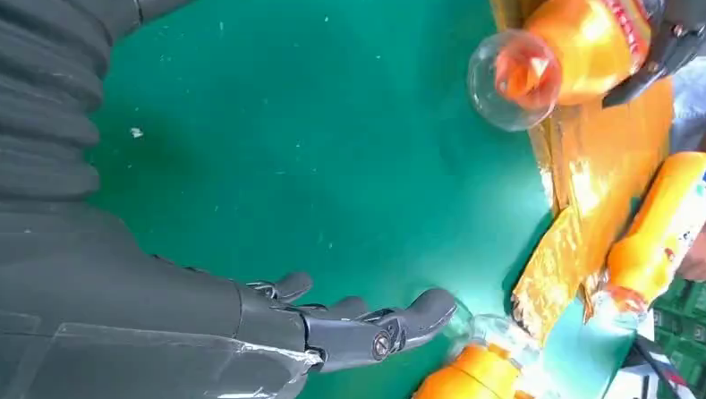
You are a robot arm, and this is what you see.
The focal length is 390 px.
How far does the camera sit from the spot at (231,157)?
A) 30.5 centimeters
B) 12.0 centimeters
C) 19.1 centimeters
C
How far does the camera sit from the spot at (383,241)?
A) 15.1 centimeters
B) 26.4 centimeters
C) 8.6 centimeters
B
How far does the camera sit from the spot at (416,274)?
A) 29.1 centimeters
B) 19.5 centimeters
A
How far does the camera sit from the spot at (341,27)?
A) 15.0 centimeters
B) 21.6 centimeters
B
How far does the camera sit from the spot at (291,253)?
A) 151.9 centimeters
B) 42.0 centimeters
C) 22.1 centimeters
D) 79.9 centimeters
C
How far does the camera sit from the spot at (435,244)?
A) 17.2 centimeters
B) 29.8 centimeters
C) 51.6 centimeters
B
